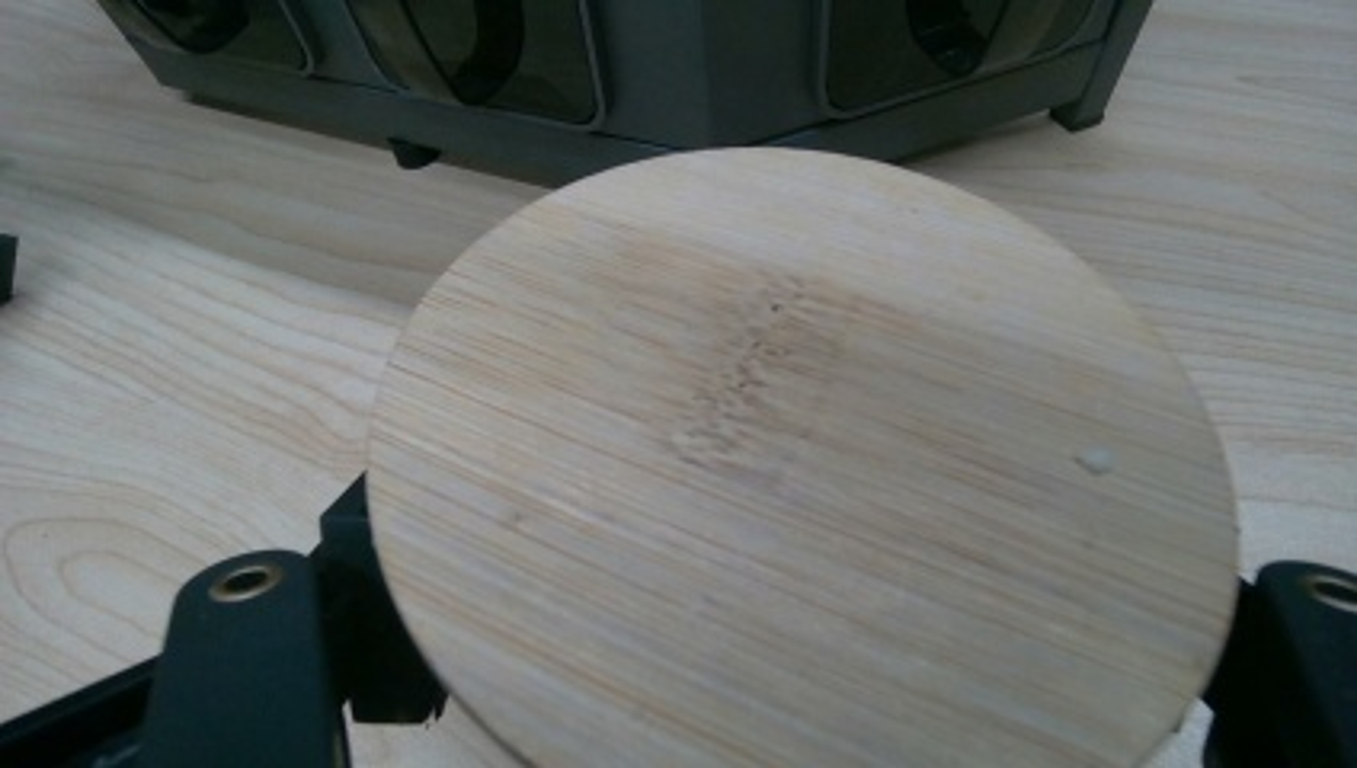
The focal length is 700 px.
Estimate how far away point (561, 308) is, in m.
0.084
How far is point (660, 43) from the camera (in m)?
0.170
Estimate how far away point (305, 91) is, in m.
0.245
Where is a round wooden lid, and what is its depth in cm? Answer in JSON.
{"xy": [804, 504], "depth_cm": 6.8}
